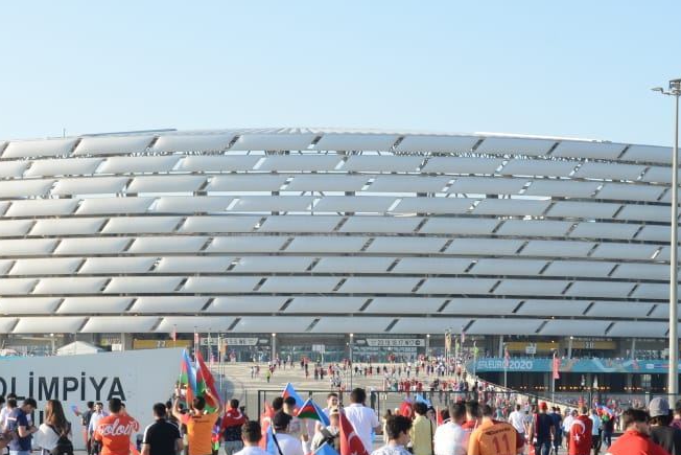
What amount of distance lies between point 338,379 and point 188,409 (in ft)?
157

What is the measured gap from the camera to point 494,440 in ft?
37.0

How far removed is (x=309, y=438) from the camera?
50.2 ft

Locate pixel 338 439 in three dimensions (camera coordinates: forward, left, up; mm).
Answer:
(12395, 13, -2034)

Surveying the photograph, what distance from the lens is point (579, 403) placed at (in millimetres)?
45015

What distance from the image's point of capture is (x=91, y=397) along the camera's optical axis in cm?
3160

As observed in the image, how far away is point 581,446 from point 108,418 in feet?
35.1

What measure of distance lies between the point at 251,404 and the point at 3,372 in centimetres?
1054

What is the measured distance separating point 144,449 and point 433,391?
32.5 meters

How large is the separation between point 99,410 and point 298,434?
9333 mm

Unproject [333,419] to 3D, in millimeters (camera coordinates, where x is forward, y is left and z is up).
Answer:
(13281, 68, -1974)

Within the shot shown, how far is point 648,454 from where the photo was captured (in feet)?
29.8

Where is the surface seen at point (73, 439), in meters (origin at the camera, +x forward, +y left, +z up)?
(32.74, 6.84, -5.43)

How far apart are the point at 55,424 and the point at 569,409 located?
2747 centimetres

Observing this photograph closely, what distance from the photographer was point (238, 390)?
54.0 meters

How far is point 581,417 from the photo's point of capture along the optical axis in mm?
22890

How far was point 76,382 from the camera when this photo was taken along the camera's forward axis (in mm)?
31688

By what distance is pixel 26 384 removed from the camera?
3157 cm
